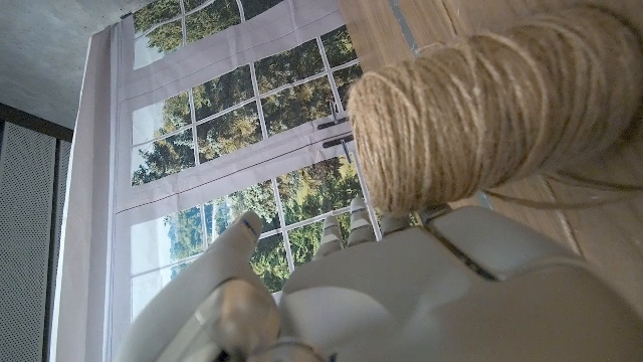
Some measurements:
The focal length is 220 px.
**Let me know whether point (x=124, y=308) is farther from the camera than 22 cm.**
yes

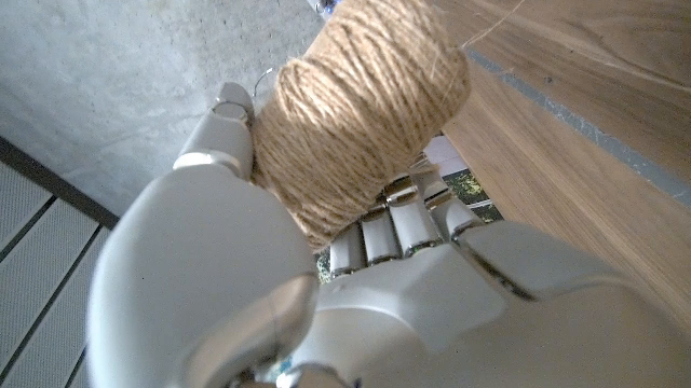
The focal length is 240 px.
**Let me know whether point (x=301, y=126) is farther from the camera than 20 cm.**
no

